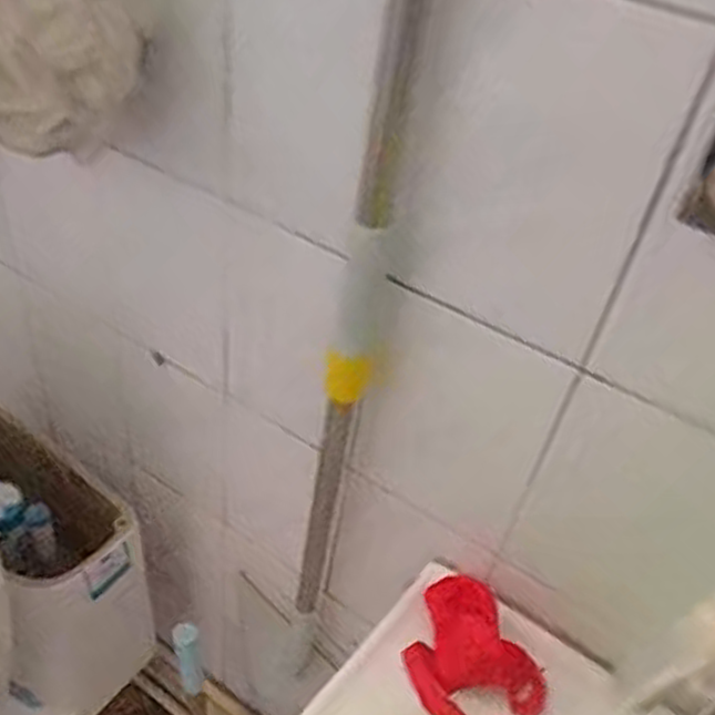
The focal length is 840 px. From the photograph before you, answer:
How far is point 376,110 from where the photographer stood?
1.771 feet

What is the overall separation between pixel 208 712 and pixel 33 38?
1002 millimetres

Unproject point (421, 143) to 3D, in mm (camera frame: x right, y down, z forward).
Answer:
(35, -125, 568)

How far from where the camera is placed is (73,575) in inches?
31.93

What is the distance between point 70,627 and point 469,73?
2.196 feet

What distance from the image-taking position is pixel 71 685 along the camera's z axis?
2.962 feet

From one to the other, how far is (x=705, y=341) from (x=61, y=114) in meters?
0.438

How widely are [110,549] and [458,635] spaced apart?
1.229 feet

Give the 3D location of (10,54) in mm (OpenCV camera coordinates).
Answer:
(-238, -202, 599)

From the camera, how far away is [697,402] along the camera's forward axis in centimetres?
54.7

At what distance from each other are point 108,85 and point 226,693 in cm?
96.1

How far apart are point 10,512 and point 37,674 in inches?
7.37

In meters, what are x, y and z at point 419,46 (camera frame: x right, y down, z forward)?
(0.030, -0.165, 0.522)

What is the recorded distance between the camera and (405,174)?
0.576 m

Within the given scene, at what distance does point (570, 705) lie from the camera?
679mm

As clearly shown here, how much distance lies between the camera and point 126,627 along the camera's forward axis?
92.0 cm

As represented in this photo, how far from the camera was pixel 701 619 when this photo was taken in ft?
1.099

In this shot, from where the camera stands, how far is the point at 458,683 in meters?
0.649
